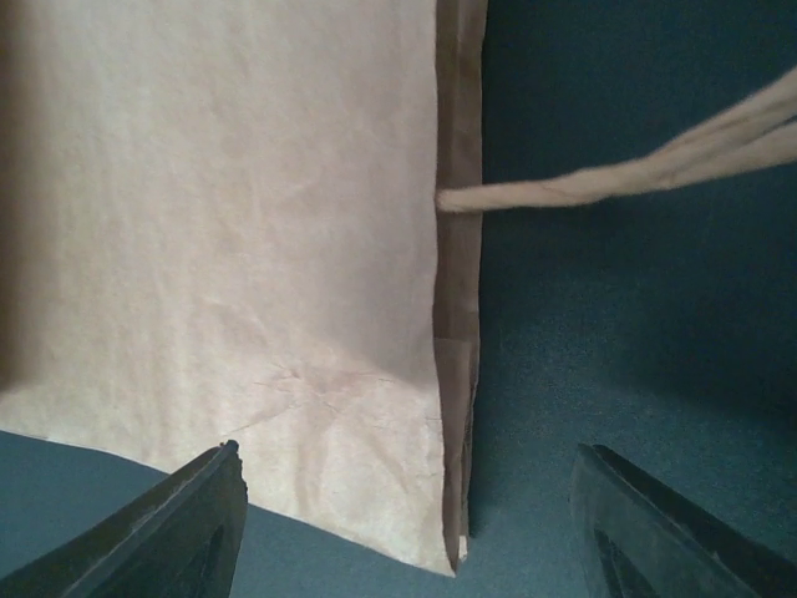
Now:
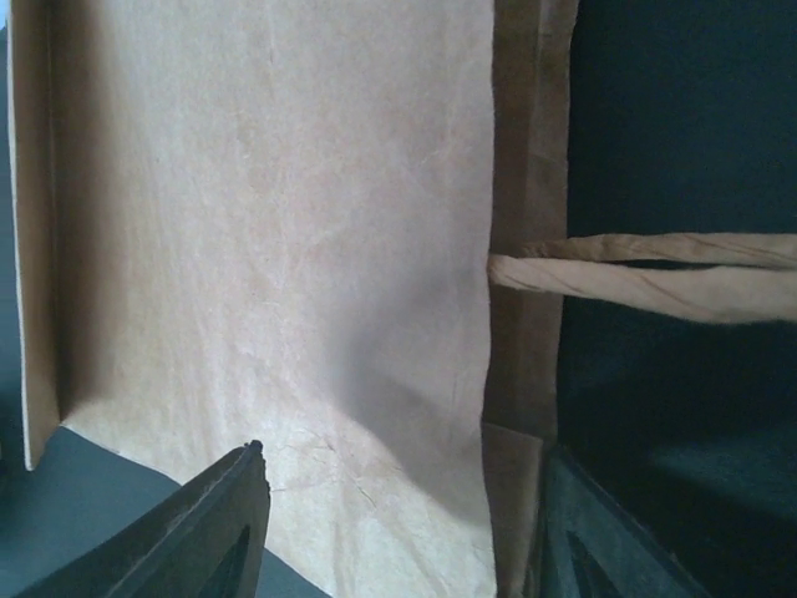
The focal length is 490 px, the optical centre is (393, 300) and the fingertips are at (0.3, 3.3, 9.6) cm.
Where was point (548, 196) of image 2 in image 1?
[468, 161]
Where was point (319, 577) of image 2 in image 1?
[281, 503]
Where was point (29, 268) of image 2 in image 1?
out of view
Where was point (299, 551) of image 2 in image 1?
[261, 482]
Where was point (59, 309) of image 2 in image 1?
out of view
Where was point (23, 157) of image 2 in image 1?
out of view
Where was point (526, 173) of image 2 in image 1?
[451, 143]
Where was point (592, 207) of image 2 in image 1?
[499, 167]
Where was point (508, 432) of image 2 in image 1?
[445, 341]
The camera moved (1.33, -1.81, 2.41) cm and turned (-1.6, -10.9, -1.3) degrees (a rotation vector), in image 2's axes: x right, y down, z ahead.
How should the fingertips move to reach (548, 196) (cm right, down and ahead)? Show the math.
Same point in image 1: (468, 161)
Lens distortion: small
With the camera's turn undone = (468, 161) rotated by (1.6, 10.9, 1.3) degrees = (572, 142)
Shift in y = 142 - 196 = -54 px
Pixels from centre = 142 - 300 = -158 px
Depth = (focal length × move down - pixels from centre × move ahead) / shift = (490 × (-1.81) - (-158) × 2.41) / (-54) = (-886.9 - (-380.78)) / (-54) = -506.12 / (-54) = 9.4 cm
Right of the camera = (x - centre x) × depth / focal length = (548 - 393) × 9.4 / 490 = 3.0 cm
Down from the camera = (y - centre y) × depth / focal length = (196 - 300) × 9.4 / 490 = -2.0 cm
Offset = (right, down, depth) - fingertips = (3.0, -2.0, 9.4) - (0.3, 3.3, 9.6) = (2.7, -5.3, -0.2) cm
Between the fingers? no
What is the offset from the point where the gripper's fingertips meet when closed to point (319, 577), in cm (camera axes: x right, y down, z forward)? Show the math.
Same point in image 1: (281, 503)
Lens distortion: small
With the camera's turn undone = (281, 503) rotated by (1.6, 10.9, 1.3) degrees = (373, 481)
Shift in y = 481 - 577 = -96 px
Pixels from centre = 481 - 300 = 181 px
Depth = (focal length × move down - pixels from centre × move ahead) / shift = (490 × (-1.81) - 181 × 2.41) / (-96) = (-886.9 - 436.21) / (-96) = -1323.11 / (-96) = 13.8 cm
Right of the camera = (x - centre x) × depth / focal length = (319 - 393) × 13.8 / 490 = -2.1 cm
Down from the camera = (y - centre y) × depth / focal length = (577 - 300) × 13.8 / 490 = 7.8 cm
Offset = (right, down, depth) - fingertips = (-2.1, 7.8, 13.8) - (0.3, 3.3, 9.6) = (-2.4, 4.5, 4.2) cm
Between the fingers? no
